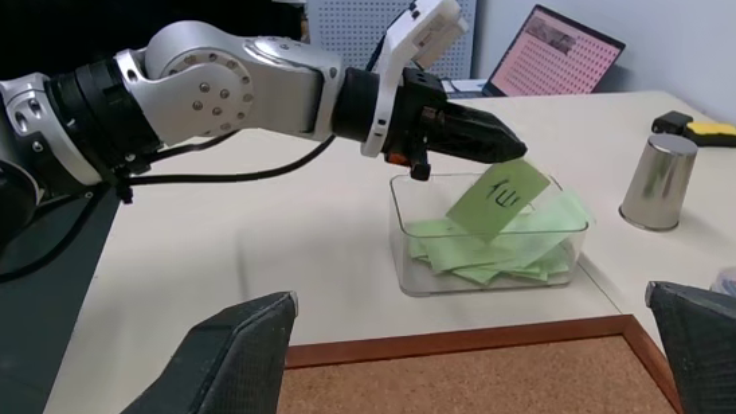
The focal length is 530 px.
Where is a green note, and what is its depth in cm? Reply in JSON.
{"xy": [508, 186], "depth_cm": 40.5}
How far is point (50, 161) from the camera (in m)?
0.289
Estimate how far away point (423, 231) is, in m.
0.449
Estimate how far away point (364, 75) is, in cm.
33.8
